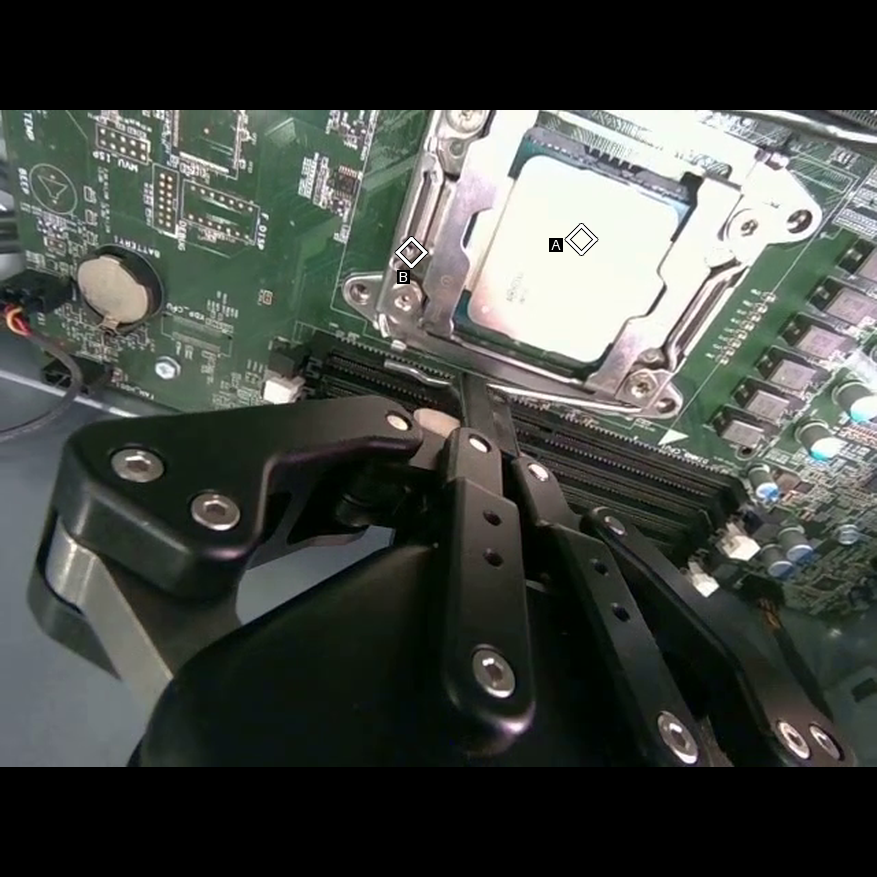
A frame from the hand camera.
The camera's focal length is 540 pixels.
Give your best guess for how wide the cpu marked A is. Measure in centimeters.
4.5
